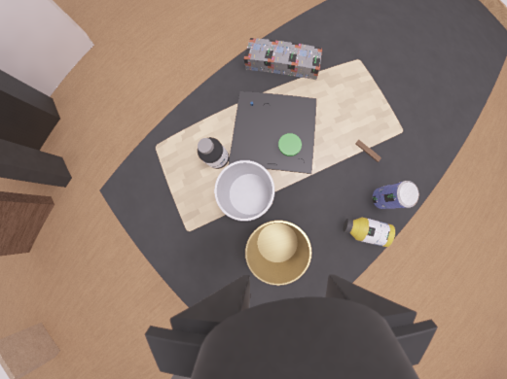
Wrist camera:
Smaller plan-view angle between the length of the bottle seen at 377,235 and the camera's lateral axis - 15°
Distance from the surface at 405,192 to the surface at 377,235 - 123 mm
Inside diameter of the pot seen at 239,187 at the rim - 108 mm
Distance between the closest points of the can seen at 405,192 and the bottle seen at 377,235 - 33 mm
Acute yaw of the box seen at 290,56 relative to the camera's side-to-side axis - 11°
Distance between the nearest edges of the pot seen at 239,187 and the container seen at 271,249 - 16 mm
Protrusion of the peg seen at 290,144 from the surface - 13 mm
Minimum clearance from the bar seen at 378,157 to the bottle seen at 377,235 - 145 mm
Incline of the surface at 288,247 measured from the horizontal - 0°
